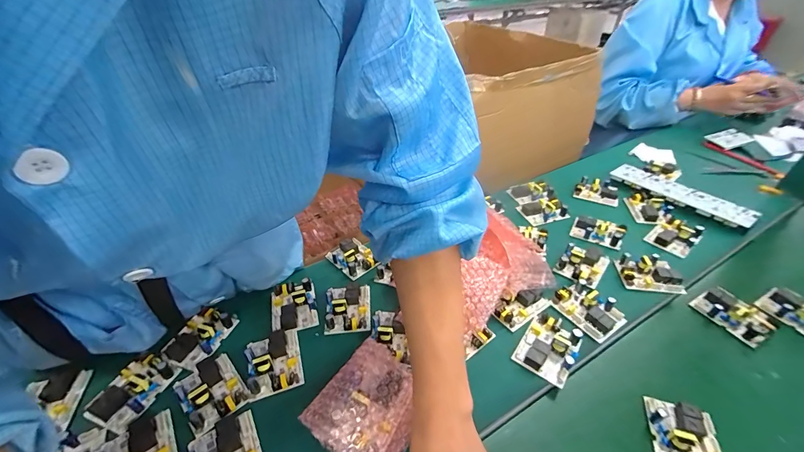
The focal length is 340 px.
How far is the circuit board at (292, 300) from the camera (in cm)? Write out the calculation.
Edge pixels: (303, 278), (303, 329)
Physical size ≈ 7.4 cm
Size in the image = 329 − 278 = 51 px
Distance from the camera = focal length × physical size ÷ size in the image = 340 × 7.4 ÷ 51 = 49.3 cm
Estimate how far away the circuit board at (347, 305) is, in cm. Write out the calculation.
Edge pixels: (350, 283), (350, 332)
Physical size ≈ 7.1 cm
Size in the image = 332 − 283 = 49 px
Distance from the camera = focal length × physical size ÷ size in the image = 340 × 7.1 ÷ 49 = 49.3 cm
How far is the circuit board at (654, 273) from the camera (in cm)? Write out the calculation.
Edge pixels: (616, 269), (680, 275)
Physical size ≈ 10.0 cm
Size in the image = √((680 − 616)² + (275 − 269)²) = 64 px
Distance from the camera = focal length × physical size ÷ size in the image = 340 × 10.0 ÷ 64 = 53.1 cm
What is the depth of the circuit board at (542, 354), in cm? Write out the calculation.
Edge pixels: (561, 318), (530, 371)
Physical size ≈ 7.7 cm
Size in the image = √((561 − 530)² + (371 − 318)²) = 61 px
Distance from the camera = focal length × physical size ÷ size in the image = 340 × 7.7 ÷ 61 = 42.9 cm
